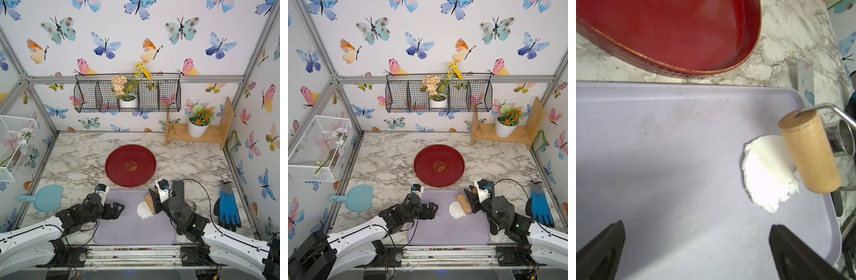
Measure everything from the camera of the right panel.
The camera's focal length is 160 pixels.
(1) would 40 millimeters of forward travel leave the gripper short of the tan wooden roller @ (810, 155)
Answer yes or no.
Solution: yes
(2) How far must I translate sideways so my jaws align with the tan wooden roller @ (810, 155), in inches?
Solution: right: 4.7 inches
